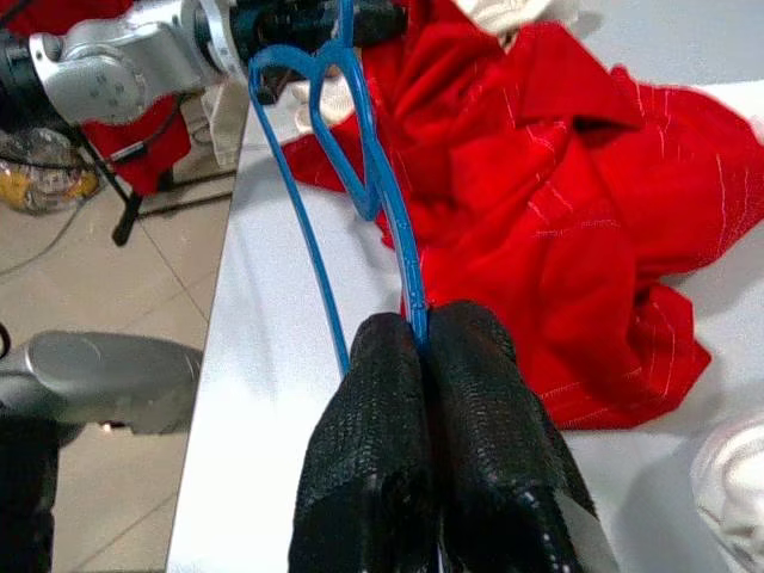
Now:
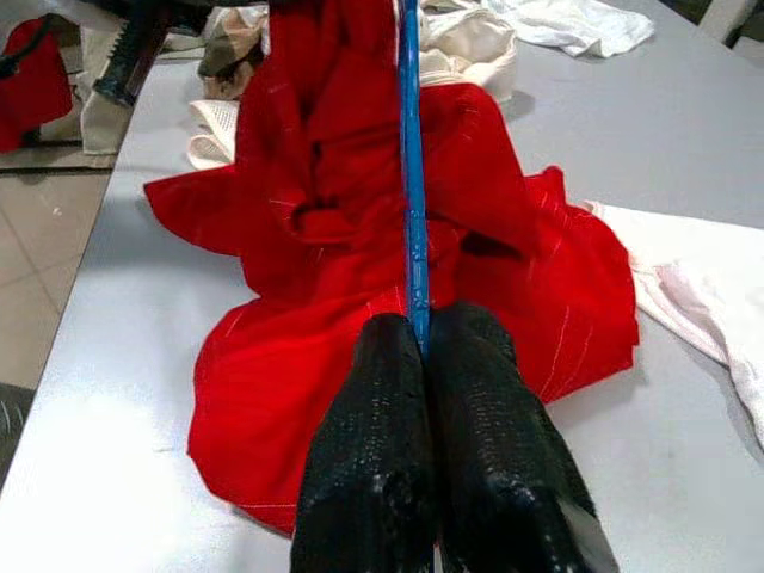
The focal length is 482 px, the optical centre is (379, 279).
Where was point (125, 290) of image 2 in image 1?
[269, 226]
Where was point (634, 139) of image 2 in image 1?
[717, 24]
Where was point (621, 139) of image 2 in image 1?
[701, 28]
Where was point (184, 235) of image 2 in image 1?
[305, 181]
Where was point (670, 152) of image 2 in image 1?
[761, 25]
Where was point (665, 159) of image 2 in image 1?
[755, 33]
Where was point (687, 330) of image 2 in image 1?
out of view
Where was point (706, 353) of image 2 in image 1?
out of view
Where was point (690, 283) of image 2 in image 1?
out of view
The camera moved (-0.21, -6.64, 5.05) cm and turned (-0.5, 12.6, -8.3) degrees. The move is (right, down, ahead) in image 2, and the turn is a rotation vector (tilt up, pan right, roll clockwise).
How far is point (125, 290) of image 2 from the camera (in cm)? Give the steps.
In image 1: (269, 226)
Lens distortion: small
Corrected for the turn = (269, 226) rotated by (0.5, -12.6, 8.3) degrees = (160, 193)
Disparity in y = 193 - 290 = -97 px
Pixels from centre = 193 - 279 = -86 px
Depth = (focal length * move down - pixels from centre * move ahead) / disparity = (482 * (-6.64) - (-86) * 5.05) / (-97) = (-3200.48 - (-434.3)) / (-97) = -2766.18 / (-97) = 28.5 cm
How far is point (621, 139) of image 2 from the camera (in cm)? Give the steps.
In image 1: (701, 28)
Lens distortion: small
Corrected for the turn = (701, 28) rotated by (0.5, -12.6, 8.3) degrees = (595, 89)
Disparity in y = 89 - 139 = -50 px
Pixels from centre = 89 - 279 = -190 px
Depth = (focal length * move down - pixels from centre * move ahead) / disparity = (482 * (-6.64) - (-190) * 5.05) / (-50) = (-3200.48 - (-959.5)) / (-50) = -2240.98 / (-50) = 44.8 cm
